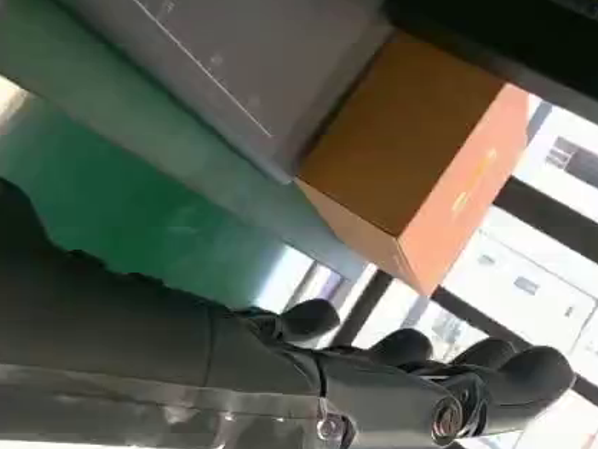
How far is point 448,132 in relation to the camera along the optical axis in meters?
0.472

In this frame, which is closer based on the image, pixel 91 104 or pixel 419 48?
pixel 91 104

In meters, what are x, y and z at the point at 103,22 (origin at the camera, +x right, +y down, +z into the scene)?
(-0.085, -0.091, 0.290)

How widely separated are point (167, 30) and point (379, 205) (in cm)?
23.1

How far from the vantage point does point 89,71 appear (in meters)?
0.315

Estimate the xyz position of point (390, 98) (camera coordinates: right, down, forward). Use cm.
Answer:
(7.3, -10.0, 48.4)

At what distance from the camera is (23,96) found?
304 millimetres

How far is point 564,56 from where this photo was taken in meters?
0.388

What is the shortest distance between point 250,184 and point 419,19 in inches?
7.00

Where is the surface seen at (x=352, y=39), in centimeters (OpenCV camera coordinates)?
(3.9, -13.4, 44.4)

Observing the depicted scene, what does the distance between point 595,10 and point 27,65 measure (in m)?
0.339

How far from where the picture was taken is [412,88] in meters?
0.479

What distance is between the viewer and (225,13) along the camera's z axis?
1.093 ft

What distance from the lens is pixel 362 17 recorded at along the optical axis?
43.9 centimetres

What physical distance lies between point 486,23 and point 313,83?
0.425 feet

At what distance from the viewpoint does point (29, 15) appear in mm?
276

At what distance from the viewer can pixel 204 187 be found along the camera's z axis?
17.57 inches

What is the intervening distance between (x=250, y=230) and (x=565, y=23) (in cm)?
30.4

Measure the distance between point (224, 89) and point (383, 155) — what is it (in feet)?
0.536
